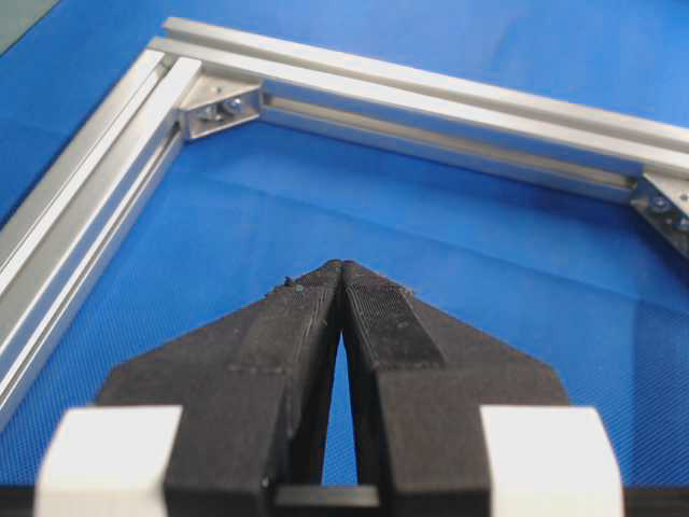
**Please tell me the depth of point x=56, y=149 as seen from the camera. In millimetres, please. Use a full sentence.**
From where the picture was taken, point x=56, y=149 is about 309 millimetres away.

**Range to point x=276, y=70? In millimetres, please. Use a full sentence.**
The z-distance from the camera to point x=276, y=70 is 311 millimetres.

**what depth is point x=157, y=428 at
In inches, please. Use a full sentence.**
The camera sees point x=157, y=428 at a depth of 2.7 inches.

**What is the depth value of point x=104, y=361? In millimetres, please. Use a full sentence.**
Looking through the camera, point x=104, y=361 is about 244 millimetres away.

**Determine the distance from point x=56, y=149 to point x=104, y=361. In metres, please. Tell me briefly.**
Straight-line distance, point x=56, y=149 to point x=104, y=361: 0.116 metres.

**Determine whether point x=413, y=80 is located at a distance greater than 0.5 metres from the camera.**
No

